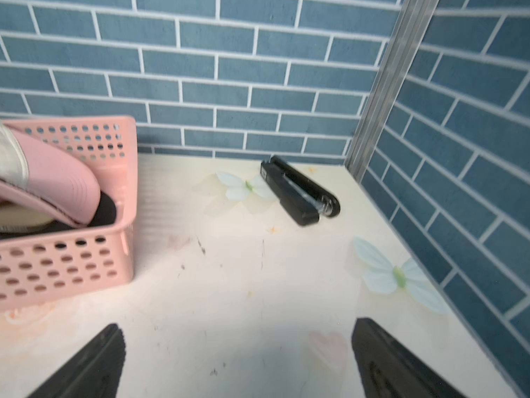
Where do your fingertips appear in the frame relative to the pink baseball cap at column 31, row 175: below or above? below
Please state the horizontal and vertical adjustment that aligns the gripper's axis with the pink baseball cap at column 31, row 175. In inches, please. left 9.7, down 0.8
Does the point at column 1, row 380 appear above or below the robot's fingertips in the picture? below
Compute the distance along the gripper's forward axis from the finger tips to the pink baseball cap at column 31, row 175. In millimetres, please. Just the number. 202
